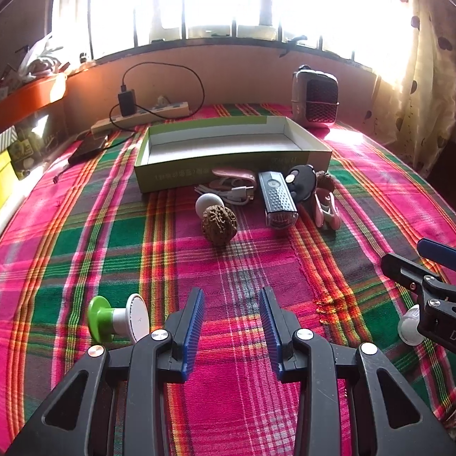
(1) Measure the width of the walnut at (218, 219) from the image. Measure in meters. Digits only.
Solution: 0.028
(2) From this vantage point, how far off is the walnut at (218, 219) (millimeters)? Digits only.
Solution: 164
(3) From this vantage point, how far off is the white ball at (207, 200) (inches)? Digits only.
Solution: 7.3
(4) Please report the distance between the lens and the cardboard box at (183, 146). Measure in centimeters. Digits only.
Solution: 31.4
